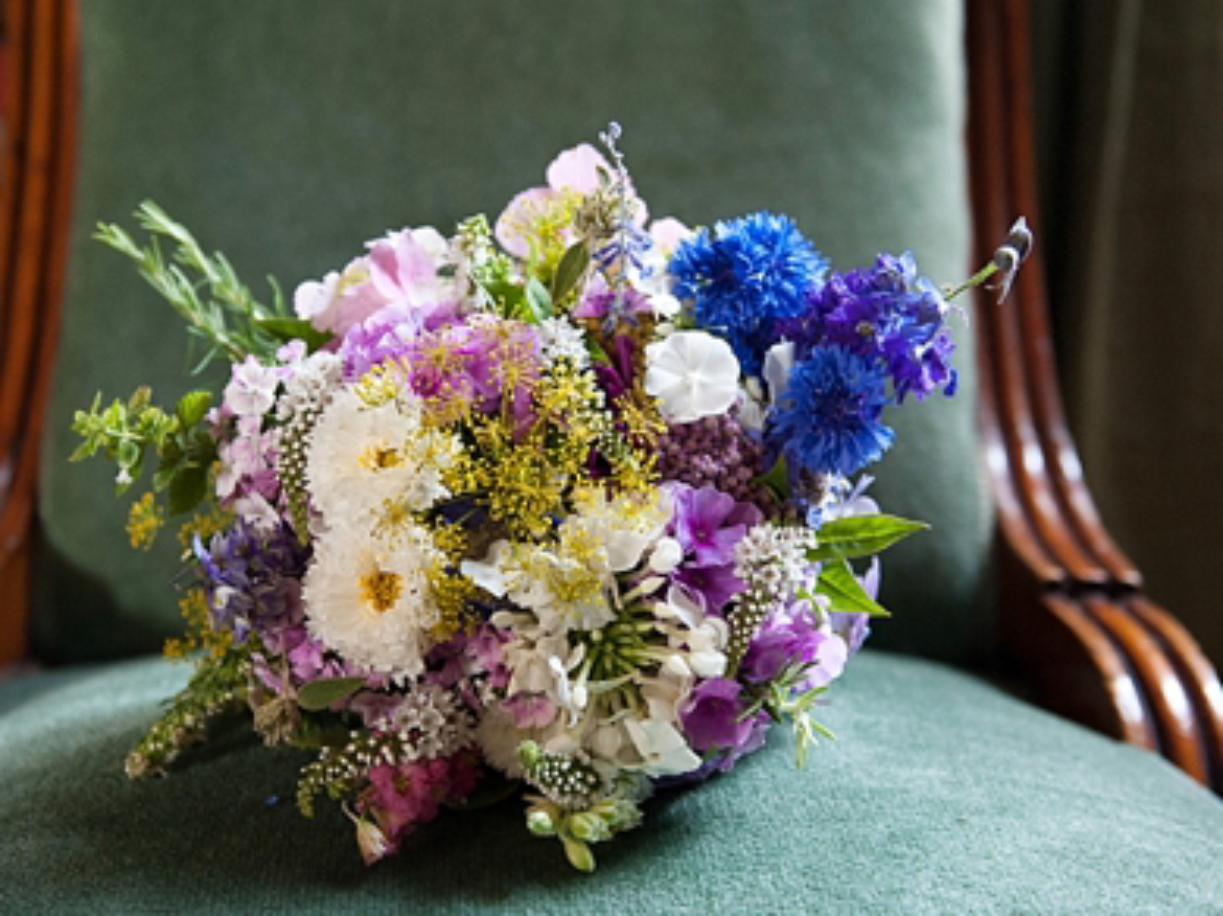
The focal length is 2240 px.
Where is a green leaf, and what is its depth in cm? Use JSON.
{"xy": [860, 537], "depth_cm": 70.5}
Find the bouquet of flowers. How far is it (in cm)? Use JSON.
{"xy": [528, 503], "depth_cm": 67.2}
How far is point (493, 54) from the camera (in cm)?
97.6
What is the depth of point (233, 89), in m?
0.98
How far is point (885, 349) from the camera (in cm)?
66.7
